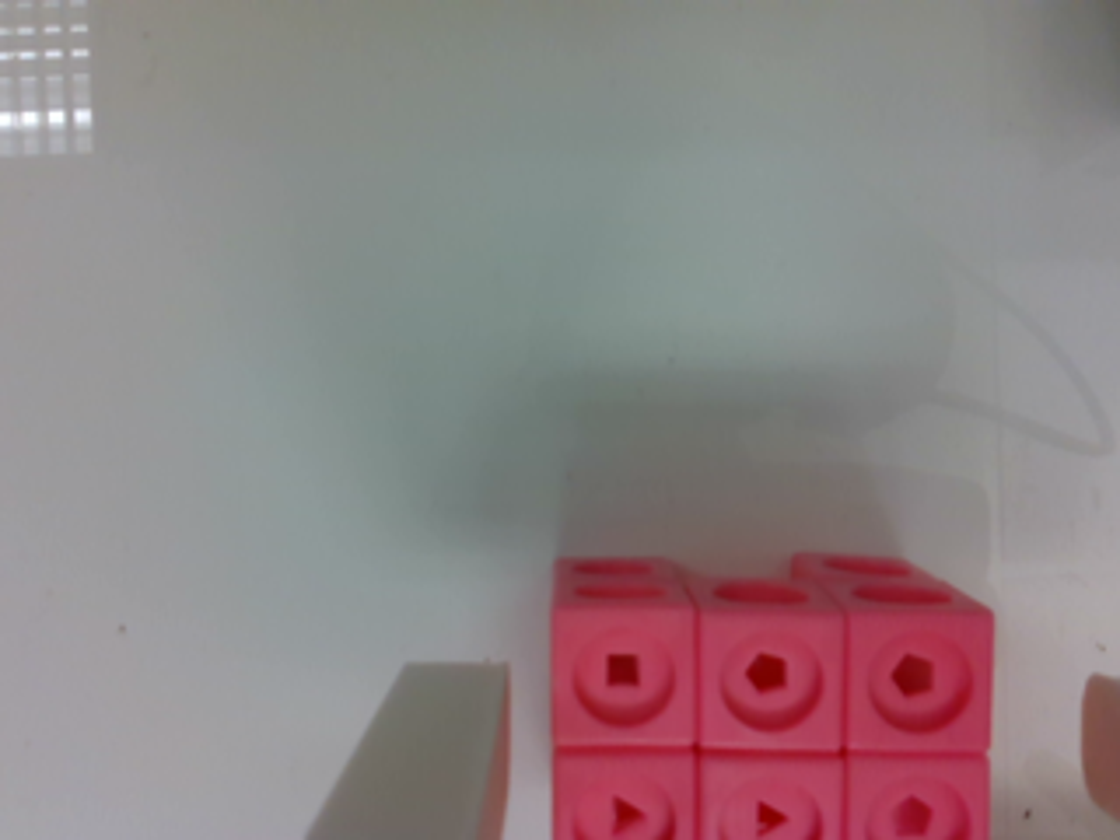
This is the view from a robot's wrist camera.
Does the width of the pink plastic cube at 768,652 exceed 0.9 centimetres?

yes

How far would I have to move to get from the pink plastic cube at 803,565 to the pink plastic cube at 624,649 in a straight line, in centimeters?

4.2 centimetres

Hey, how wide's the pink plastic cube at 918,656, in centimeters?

1.9 centimetres

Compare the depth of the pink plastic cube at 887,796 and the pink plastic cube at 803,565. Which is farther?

the pink plastic cube at 803,565

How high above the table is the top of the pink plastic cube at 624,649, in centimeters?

3.8 centimetres

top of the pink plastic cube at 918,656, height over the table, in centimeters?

3.9 centimetres

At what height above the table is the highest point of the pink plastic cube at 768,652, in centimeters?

3.8 centimetres

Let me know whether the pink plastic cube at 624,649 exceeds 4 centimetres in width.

no

